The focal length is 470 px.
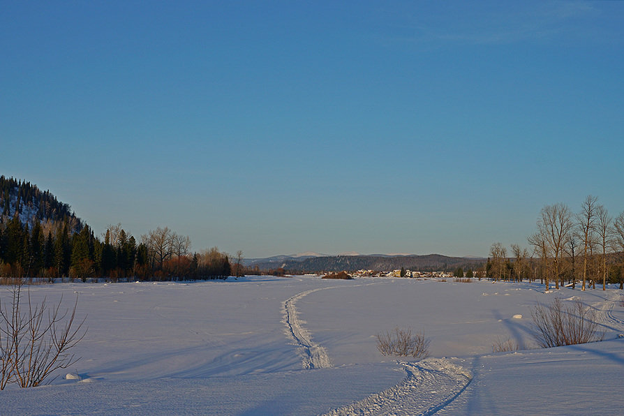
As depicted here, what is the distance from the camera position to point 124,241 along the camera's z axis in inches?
2581

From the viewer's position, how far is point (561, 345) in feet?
34.8

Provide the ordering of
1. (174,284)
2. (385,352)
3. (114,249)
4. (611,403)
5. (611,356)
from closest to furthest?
(611,403) < (611,356) < (385,352) < (174,284) < (114,249)

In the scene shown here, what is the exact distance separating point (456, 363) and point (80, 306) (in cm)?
1902

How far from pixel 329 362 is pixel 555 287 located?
4508 cm

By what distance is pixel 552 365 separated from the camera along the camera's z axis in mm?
7105

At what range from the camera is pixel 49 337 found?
39.6ft

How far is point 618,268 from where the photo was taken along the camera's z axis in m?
60.1

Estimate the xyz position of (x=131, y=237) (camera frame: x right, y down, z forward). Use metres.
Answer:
(-25.22, 4.15, 65.19)

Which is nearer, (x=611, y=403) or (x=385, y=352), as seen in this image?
(x=611, y=403)

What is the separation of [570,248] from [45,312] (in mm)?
47347

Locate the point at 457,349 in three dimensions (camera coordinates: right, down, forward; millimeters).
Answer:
(3917, 3804, 12555)

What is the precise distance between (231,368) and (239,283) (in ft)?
188

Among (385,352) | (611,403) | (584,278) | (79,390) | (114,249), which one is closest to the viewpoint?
(611,403)

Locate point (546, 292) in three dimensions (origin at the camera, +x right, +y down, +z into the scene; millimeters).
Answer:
(20015, 7227, 39750)

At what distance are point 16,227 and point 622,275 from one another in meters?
68.8

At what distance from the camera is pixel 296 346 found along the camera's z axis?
12.8m

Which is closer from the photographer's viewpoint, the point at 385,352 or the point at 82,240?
the point at 385,352

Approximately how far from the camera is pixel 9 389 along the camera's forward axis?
6.14 meters

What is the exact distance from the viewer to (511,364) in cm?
763

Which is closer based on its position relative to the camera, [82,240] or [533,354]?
[533,354]

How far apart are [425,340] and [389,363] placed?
5.72 metres

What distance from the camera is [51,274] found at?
51656 mm
